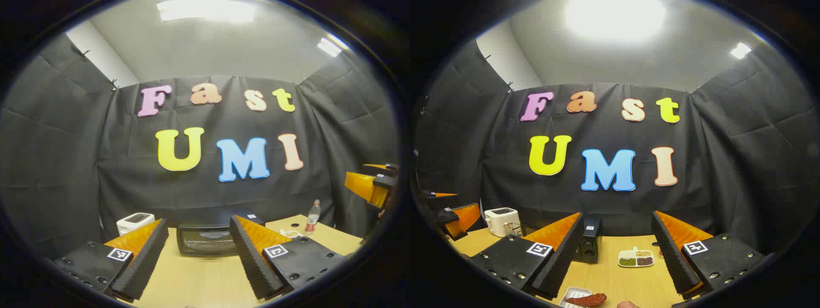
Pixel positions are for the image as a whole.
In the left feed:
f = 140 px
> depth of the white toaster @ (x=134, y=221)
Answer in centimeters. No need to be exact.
About 53 cm.
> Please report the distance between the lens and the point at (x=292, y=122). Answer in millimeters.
The point at (x=292, y=122) sits about 1005 mm away.
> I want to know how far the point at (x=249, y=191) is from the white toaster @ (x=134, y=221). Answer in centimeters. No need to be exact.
About 73 cm apart.
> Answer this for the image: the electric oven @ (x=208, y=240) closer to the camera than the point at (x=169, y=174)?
yes
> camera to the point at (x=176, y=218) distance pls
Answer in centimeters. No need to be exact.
It's 82 cm away.
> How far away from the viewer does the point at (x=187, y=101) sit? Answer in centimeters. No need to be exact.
It's 103 cm away.
